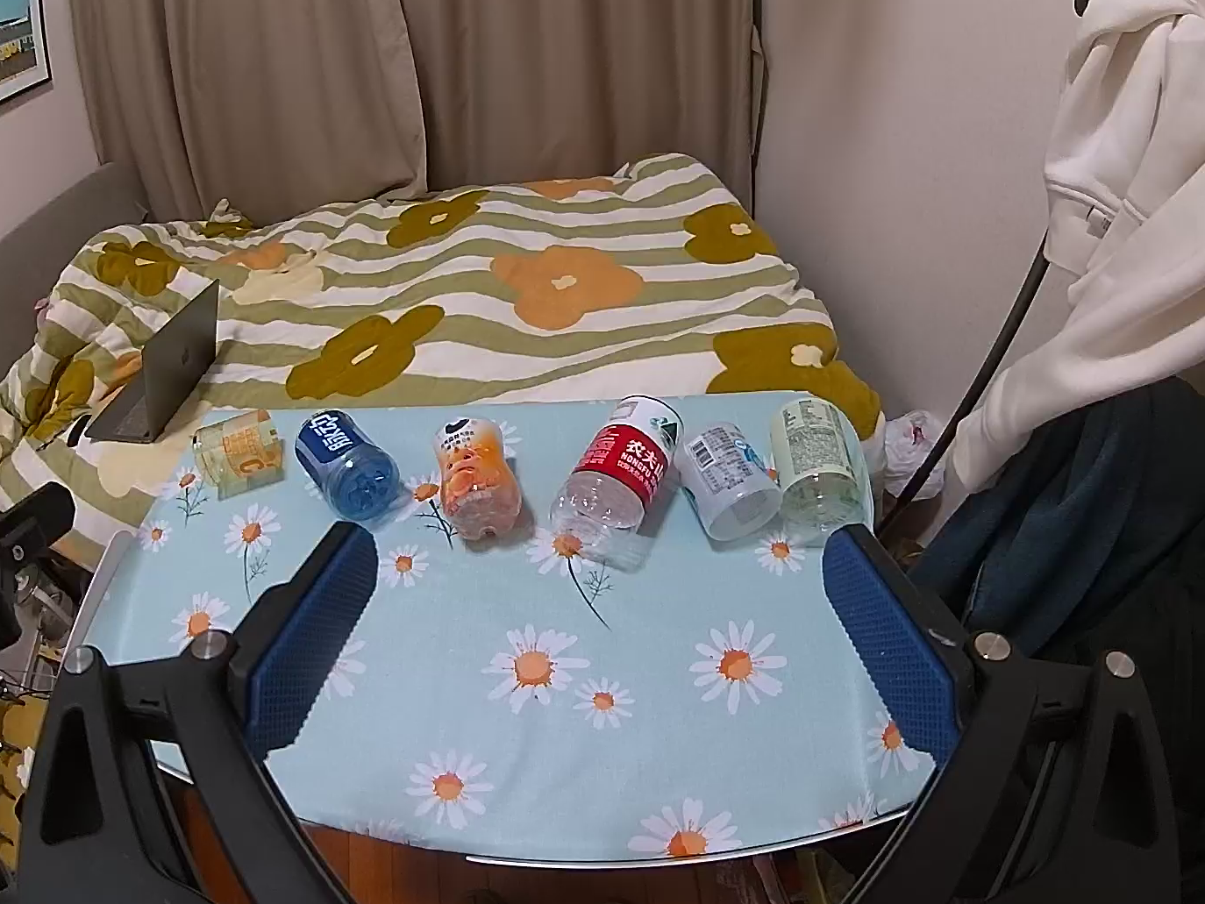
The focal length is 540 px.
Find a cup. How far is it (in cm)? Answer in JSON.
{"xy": [727, 482], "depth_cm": 37.1}
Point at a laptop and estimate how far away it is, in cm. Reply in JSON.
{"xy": [181, 347], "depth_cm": 79.5}
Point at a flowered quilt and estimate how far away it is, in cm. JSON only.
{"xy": [635, 281], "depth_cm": 102.6}
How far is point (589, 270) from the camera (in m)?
1.068
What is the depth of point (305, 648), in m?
0.076
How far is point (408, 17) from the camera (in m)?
1.174
